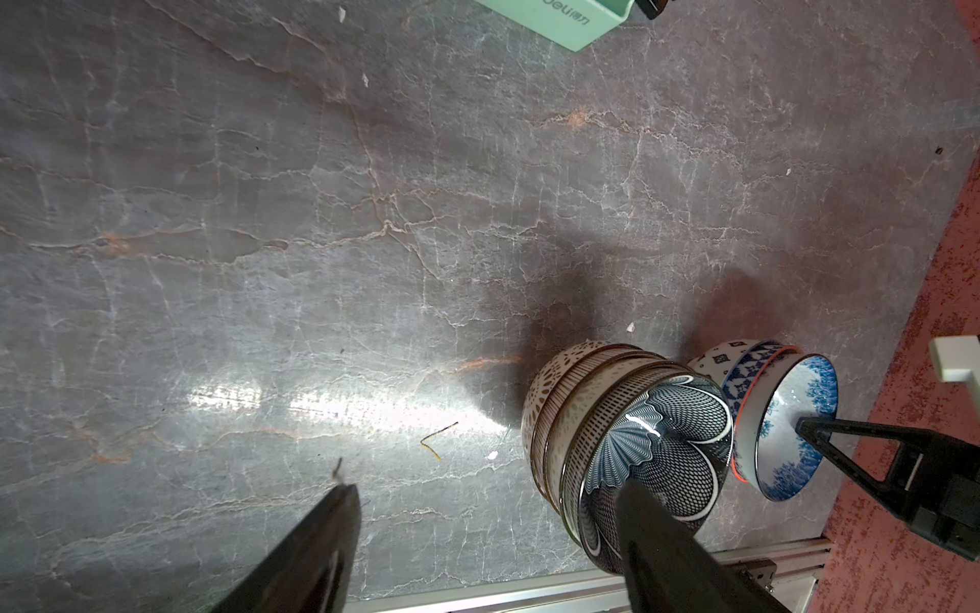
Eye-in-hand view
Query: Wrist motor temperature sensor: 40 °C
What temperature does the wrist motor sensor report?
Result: 40 °C
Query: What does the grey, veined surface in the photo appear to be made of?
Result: Marble or similar stone
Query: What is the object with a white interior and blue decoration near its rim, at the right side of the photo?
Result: It is a bowl.
Query: What is the remaining forward travel for the fingers to reach the spot at (x=672, y=425)? I need it in inches. Answer in JSON.
Result: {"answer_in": 4.2}
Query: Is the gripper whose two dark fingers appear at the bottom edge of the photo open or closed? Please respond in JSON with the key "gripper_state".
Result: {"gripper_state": "open"}
Query: Tell me the sideways distance I'd have to cover to line up with the spot at (x=672, y=425). I need it in inches. Answer in JSON. Positive means left.
Result: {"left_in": -4.9}
